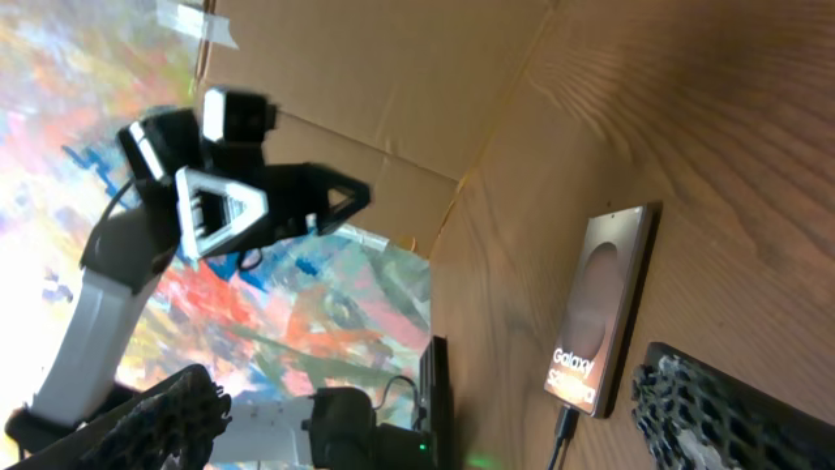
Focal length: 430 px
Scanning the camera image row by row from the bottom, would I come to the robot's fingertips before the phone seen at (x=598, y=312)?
Yes.

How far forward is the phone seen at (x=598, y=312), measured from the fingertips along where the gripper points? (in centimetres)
20 cm.

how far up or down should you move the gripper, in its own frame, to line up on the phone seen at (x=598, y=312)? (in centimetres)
Down: 12 cm.

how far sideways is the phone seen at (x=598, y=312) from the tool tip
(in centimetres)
Right: 14 cm.

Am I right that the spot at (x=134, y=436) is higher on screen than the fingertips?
No.

